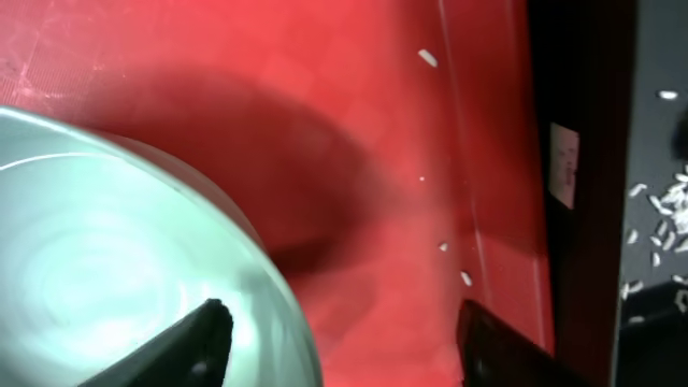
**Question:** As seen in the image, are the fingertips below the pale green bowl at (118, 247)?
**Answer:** yes

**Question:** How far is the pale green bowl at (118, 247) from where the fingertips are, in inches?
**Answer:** 2.6

